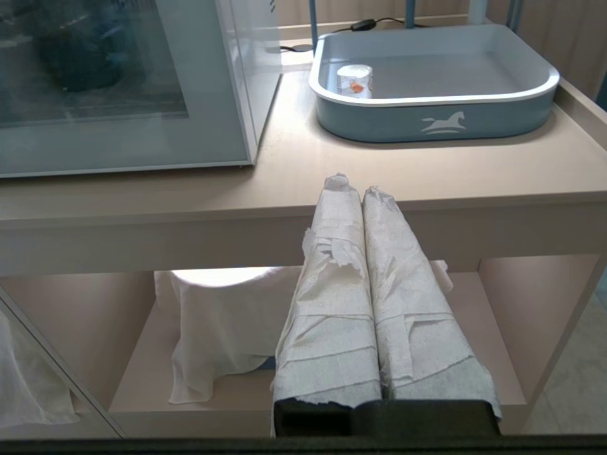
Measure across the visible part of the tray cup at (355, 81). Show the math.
True span ≈ 4.6 cm
Edges: (338, 81), (371, 81)
Span in pixels = 371 - 338 = 33 px
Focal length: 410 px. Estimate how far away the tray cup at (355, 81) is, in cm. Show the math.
Distance from the camera = focal length * true span / span in pixels = 410 * 4.6 / 33 = 57.2 cm
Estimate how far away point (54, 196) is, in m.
0.505
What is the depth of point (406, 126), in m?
0.534
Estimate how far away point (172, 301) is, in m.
0.821
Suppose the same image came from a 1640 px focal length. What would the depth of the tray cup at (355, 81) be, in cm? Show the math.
Distance from the camera = focal length * true span / span in pixels = 1640 * 4.6 / 33 = 228.6 cm
